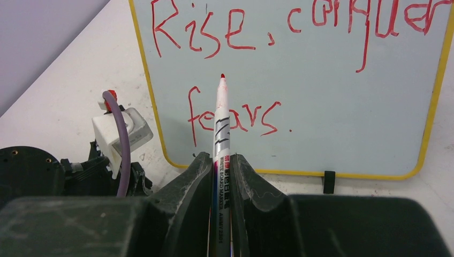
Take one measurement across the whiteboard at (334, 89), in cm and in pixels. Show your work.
True span ≈ 34.7 cm
Edge pixels: (150, 89), (439, 89)
Span in the image = 439 − 150 = 289 px
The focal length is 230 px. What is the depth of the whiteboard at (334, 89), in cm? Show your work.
Depth = focal length × true span ÷ span in the image = 230 × 34.7 ÷ 289 = 27.6 cm
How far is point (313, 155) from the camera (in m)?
0.307
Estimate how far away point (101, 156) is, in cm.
27.8
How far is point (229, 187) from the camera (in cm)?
11.5
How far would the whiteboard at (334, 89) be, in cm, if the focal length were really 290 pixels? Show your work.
Depth = focal length × true span ÷ span in the image = 290 × 34.7 ÷ 289 = 34.8 cm
